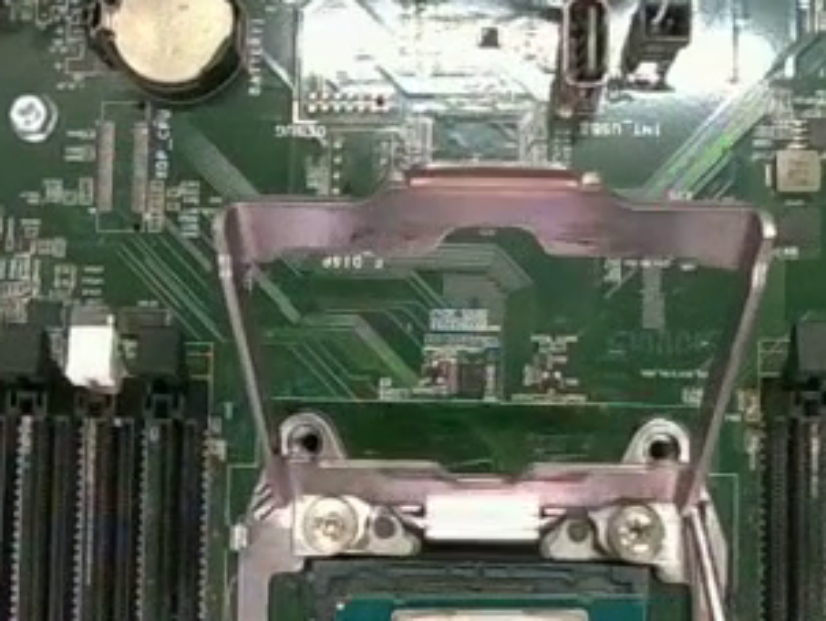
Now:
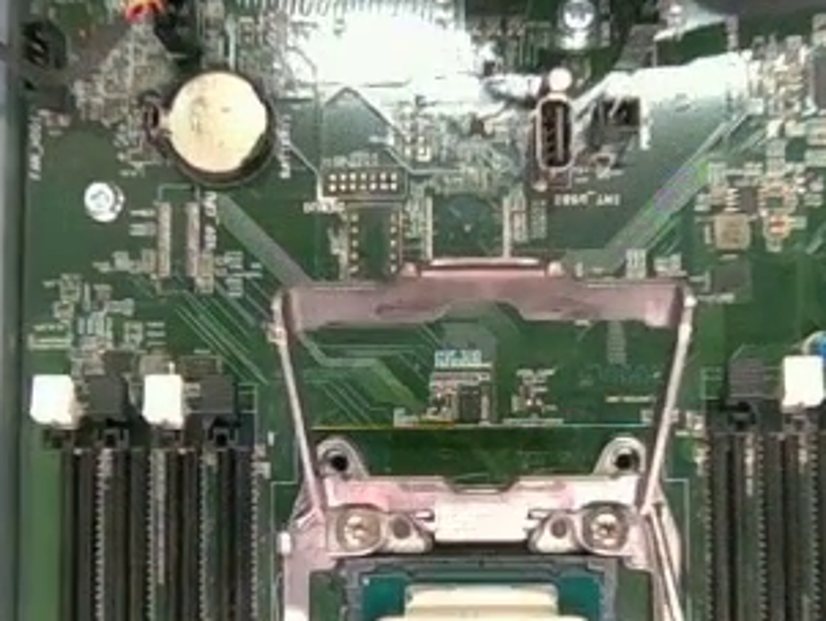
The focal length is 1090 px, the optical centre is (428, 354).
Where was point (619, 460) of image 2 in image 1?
[654, 448]
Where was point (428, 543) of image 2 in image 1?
[416, 543]
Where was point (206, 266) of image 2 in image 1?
[155, 200]
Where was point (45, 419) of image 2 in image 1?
out of view
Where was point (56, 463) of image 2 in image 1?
out of view
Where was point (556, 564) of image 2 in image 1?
[574, 574]
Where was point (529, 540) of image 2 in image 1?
[541, 542]
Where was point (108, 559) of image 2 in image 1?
[24, 553]
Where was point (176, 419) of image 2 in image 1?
[107, 381]
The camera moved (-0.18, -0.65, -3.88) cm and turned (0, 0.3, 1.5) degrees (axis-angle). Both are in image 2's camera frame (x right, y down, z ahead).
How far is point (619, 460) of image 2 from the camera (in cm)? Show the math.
Same point in image 1: (654, 448)
Lens distortion: small
Corrected for the turn = (654, 448) rotated by (0, -0.3, -1.5) degrees = (650, 442)
Shift in x = 650 - 619 = 31 px
Pixels from centre = 650 - 428 = 222 px
Depth = (focal length * move right - pixels from centre * move ahead) / shift = (1090 * (-0.18) - 222 * (-3.88)) / 31 = (-196.2 - (-861.36)) / 31 = 665.16 / 31 = 21.5 cm
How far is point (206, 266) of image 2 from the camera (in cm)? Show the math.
Same point in image 1: (155, 200)
Lens distortion: small
Corrected for the turn = (155, 200) rotated by (0, -0.3, -1.5) degrees = (145, 207)
Shift in x = 145 - 206 = -61 px
Pixels from centre = 145 - 428 = -283 px
Depth = (focal length * move right - pixels from centre * move ahead) / shift = (1090 * (-0.18) - (-283) * (-3.88)) / (-61) = (-196.2 - 1098.04) / (-61) = -1294.24 / (-61) = 21.2 cm
